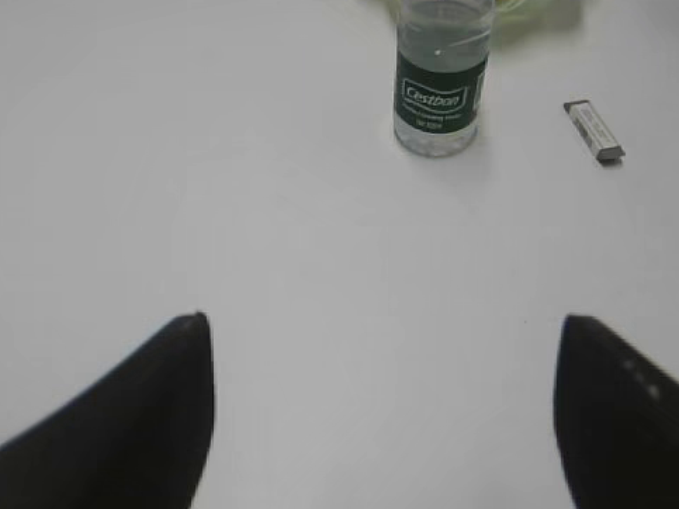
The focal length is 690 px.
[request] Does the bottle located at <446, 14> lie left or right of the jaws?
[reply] Right
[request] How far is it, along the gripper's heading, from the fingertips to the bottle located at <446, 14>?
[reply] 0.307 meters
